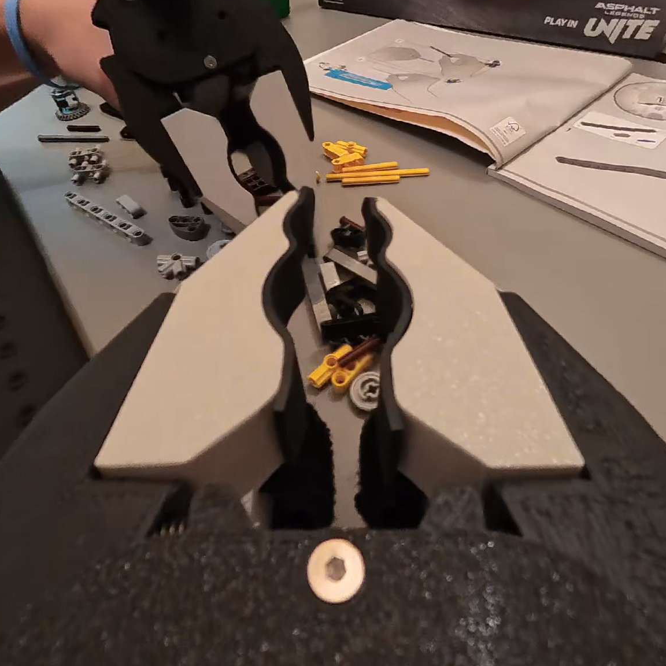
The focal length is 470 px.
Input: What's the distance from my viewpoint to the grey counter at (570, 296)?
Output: 23.6 centimetres
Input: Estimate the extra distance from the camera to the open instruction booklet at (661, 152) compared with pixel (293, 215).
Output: 16.7 centimetres
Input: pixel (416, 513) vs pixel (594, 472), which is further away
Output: Pixel (416, 513)
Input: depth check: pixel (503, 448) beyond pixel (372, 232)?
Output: Nope
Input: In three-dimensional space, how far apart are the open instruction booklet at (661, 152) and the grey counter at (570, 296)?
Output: 14.8 centimetres
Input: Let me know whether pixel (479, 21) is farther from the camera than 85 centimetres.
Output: Nope
